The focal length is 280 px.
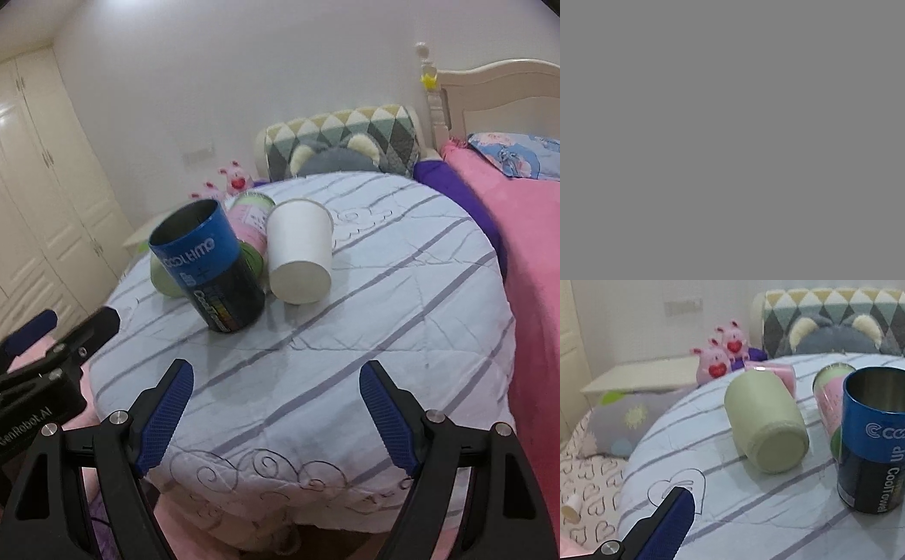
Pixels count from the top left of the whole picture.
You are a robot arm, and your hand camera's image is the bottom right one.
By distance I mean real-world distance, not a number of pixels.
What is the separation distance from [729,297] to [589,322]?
109.6cm

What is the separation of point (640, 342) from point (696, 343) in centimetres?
41.0

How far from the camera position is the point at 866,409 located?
0.15 metres

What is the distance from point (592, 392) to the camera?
1472 mm

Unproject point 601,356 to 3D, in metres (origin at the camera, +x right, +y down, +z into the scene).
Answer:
(-0.979, -0.439, 1.825)

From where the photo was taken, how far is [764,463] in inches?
10.22

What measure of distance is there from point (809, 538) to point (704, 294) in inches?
55.14

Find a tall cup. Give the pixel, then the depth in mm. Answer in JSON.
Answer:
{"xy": [882, 439], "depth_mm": 156}

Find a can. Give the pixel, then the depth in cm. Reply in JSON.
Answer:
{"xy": [827, 403], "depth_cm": 28.1}

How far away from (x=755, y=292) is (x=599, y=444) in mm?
1031

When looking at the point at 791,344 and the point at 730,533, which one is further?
the point at 791,344

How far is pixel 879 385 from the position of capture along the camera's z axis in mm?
193

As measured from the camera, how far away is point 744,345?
103.2cm

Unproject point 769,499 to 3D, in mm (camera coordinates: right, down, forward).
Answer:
(31, 72, 241)

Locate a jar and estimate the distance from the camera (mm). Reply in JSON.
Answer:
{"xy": [768, 426], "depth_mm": 246}

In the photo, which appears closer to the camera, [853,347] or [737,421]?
[737,421]

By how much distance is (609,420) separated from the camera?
1.18m

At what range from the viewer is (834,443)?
0.807 feet

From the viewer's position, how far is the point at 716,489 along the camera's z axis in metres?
0.27

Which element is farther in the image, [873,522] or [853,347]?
[853,347]
